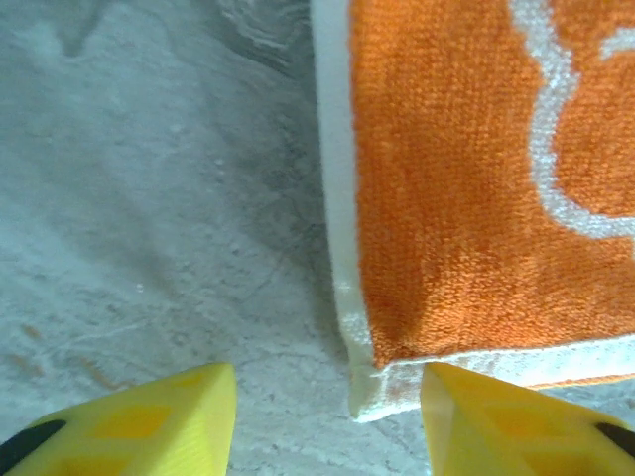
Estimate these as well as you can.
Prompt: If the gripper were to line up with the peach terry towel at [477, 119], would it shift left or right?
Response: From the hand's current position, the peach terry towel is to the right.

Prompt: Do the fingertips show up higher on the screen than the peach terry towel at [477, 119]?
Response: No.

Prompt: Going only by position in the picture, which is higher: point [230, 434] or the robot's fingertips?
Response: In the picture, the robot's fingertips appear higher than point [230, 434].

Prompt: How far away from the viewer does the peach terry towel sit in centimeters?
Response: The peach terry towel is at a depth of 8.1 cm.

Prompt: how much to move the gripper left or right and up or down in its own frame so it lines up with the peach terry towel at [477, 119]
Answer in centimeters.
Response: In the tool frame, pointing the fingers straight at the peach terry towel at [477, 119] calls for a shift of 3.1 cm right and 5.9 cm up.

